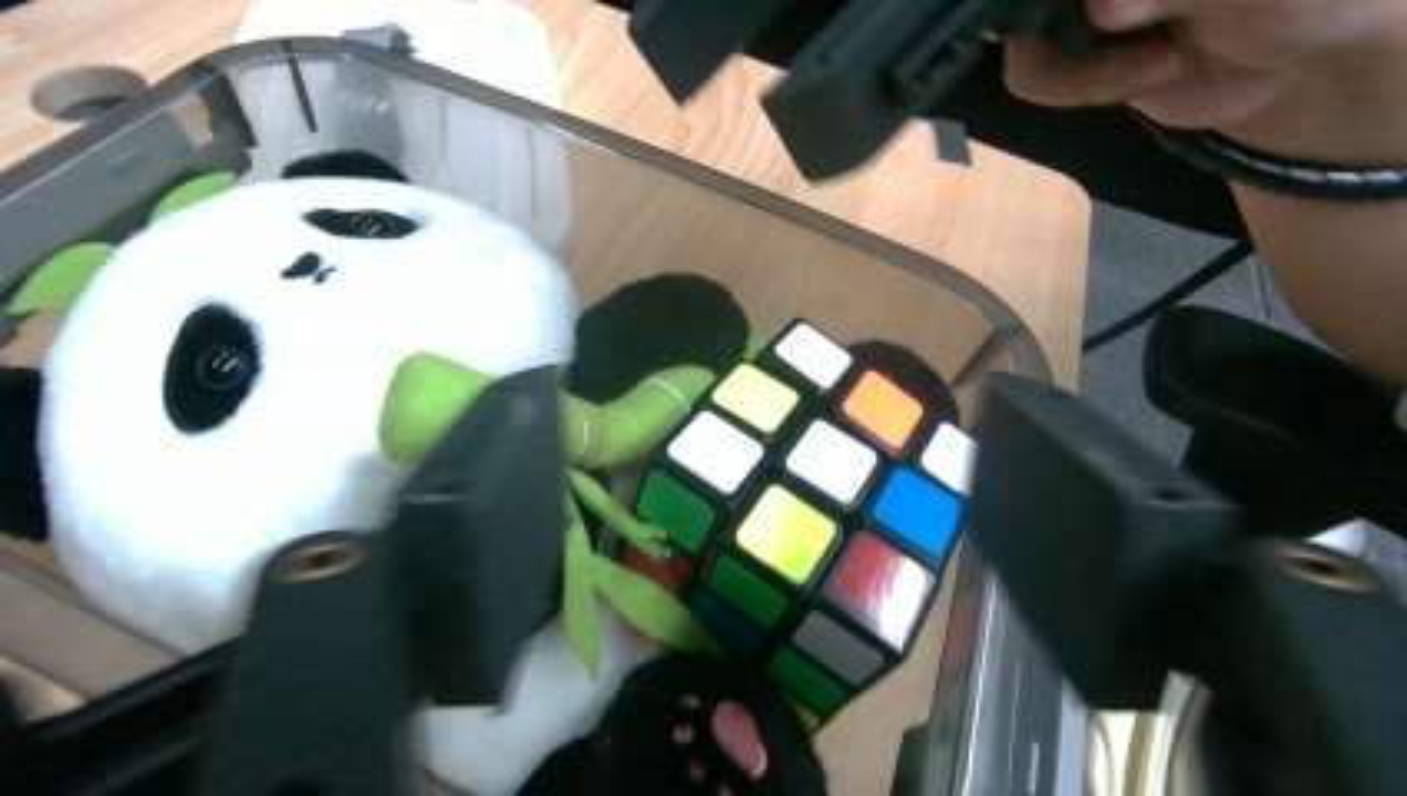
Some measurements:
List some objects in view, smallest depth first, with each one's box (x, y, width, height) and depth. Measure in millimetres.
- rubik's cube: [637, 322, 339, 401], 131 mm
- panda plush toy: [0, 153, 823, 640], 145 mm
- clear plastic bin: [0, 40, 1085, 753], 187 mm
- black chair: [1145, 305, 262, 232], 343 mm

